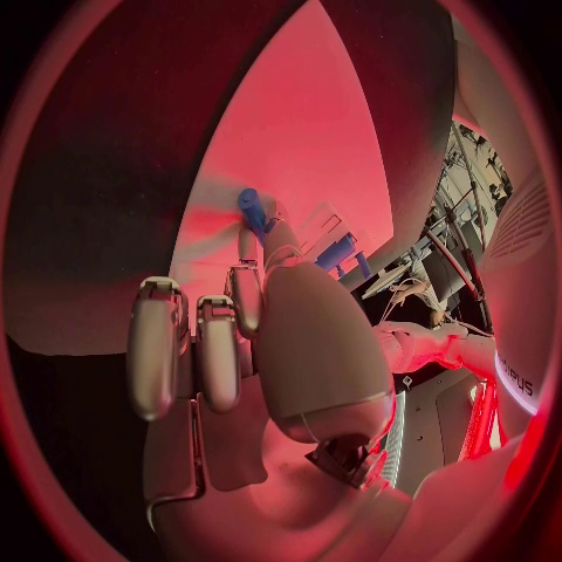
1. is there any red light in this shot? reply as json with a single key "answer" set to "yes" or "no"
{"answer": "yes"}
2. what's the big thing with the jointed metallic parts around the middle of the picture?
it's a robot hand with jointed fingers.
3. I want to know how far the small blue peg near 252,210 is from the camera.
Roughly 10.2 cm
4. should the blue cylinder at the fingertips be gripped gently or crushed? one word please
gently
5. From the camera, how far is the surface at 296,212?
Roughly 14.0 cm
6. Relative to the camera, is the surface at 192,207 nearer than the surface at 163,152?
No
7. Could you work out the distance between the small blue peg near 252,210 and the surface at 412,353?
Roughly 46.0 cm
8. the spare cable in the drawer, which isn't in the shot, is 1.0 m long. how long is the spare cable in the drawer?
1.0 m long
